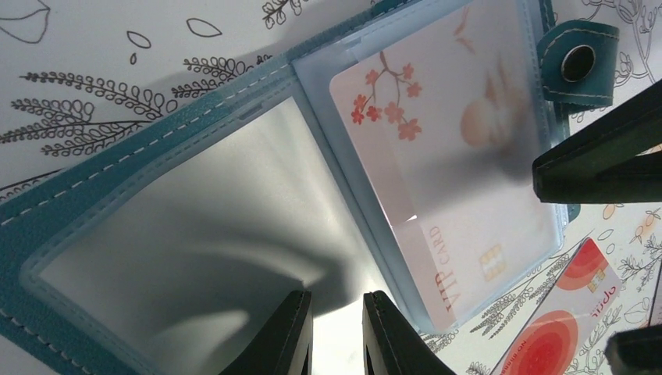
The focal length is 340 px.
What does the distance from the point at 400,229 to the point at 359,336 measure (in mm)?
44

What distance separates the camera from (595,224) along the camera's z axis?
0.154 metres

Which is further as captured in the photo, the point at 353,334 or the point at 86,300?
the point at 353,334

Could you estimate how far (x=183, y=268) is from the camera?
0.270 feet

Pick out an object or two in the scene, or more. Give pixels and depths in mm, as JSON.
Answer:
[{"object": "red-circled card", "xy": [564, 314], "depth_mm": 161}, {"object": "pale blossom-print VIP card", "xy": [445, 180], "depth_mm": 91}]

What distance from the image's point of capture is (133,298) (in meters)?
0.079

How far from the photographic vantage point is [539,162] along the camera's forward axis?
91 mm

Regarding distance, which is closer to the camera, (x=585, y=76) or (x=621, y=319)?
(x=585, y=76)

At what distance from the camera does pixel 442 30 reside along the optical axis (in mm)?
80

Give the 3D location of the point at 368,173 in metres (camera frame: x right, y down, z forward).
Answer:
(0.009, -0.003, 0.081)

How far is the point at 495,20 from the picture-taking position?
85 mm

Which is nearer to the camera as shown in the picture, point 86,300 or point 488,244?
point 86,300

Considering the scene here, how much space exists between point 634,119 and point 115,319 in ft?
0.424

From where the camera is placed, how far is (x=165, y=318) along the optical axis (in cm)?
8.4

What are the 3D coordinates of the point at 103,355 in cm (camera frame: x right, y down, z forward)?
(-5.5, 4.0, 8.0)

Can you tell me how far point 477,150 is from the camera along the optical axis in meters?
0.093

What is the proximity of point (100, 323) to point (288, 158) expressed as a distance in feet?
0.191

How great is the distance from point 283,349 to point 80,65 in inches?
2.68
